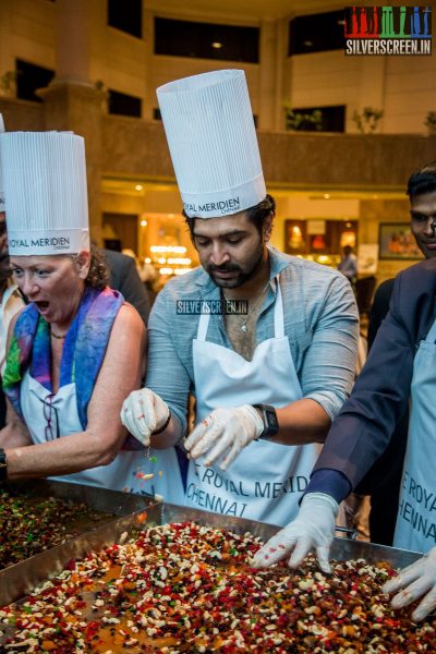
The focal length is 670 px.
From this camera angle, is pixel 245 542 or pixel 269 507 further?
pixel 269 507

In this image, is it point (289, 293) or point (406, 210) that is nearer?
point (289, 293)

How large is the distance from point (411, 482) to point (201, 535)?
1.63ft

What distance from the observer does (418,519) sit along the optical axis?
1.46m

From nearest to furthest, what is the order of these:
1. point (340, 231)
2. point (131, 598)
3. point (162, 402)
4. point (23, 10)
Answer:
point (131, 598) < point (162, 402) < point (23, 10) < point (340, 231)

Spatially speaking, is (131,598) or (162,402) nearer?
(131,598)

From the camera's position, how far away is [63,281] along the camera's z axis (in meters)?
1.90

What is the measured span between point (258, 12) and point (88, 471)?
579 inches

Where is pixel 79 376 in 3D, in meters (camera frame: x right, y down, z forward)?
(-0.39, 0.14, 1.86)

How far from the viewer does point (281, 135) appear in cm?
1202

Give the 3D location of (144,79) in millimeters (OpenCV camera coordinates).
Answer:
(-1600, -5392, 14484)

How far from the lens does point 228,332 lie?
1.91 m

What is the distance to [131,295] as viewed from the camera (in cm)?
319

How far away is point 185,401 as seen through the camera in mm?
1918

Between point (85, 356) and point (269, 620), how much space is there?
3.04ft

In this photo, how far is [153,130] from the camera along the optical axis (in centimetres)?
1152

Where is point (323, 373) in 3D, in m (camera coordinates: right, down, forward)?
(0.27, 0.12, 1.73)

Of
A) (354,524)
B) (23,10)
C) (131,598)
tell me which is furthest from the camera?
(23,10)

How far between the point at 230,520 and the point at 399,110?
1290cm

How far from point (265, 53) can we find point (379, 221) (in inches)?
194

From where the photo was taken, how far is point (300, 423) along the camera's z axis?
63.5 inches

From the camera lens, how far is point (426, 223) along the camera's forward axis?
7.33 feet

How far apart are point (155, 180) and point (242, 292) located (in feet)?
34.2
